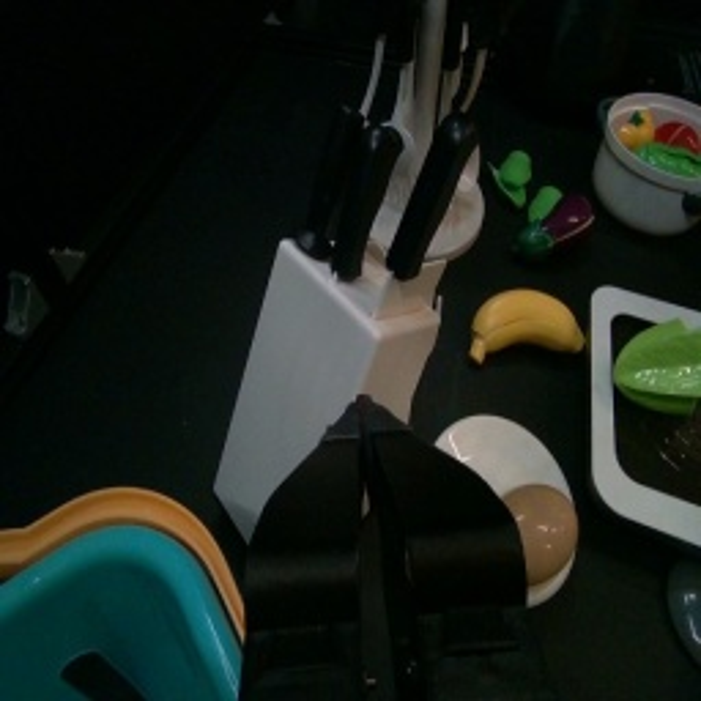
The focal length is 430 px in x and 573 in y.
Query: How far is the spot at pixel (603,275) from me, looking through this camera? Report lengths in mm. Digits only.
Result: 394
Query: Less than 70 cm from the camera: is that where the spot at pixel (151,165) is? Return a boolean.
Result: true
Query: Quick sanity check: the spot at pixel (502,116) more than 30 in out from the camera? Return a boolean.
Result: false
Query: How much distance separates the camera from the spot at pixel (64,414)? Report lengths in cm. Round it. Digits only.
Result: 32
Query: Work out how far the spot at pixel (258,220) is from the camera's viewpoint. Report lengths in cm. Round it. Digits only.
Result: 42
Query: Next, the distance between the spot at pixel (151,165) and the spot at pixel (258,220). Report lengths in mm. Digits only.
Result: 121
